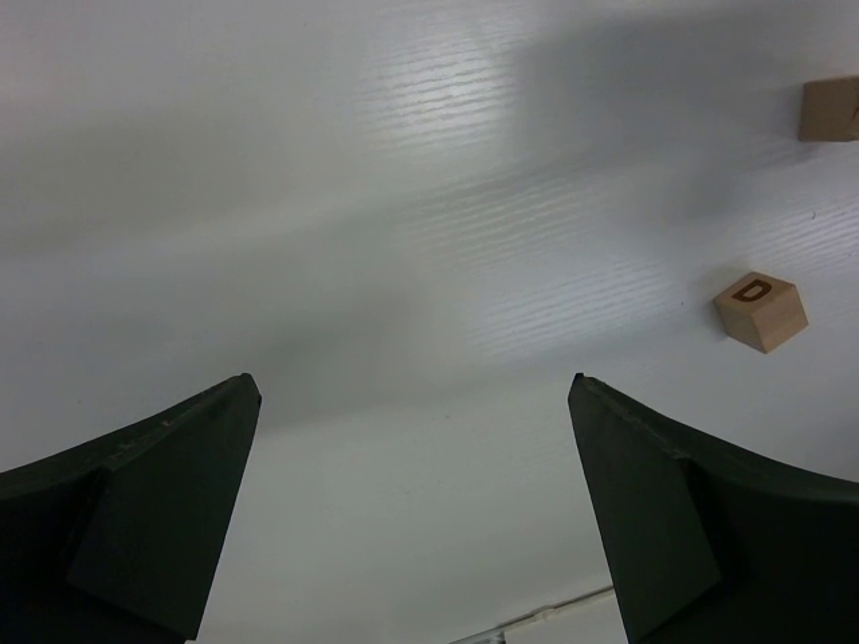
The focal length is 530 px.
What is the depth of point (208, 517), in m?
0.119
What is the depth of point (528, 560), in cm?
34.1
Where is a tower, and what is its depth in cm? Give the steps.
Position in the image: (830, 109)
Edge pixels: (828, 79), (828, 141)
Apparent size = 141 - 79 = 62 px
True size ≈ 3.0 cm
Distance from the camera = focal length * true size / apparent size = 530 * 3.0 / 62 = 25.6 cm
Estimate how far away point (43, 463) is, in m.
0.087
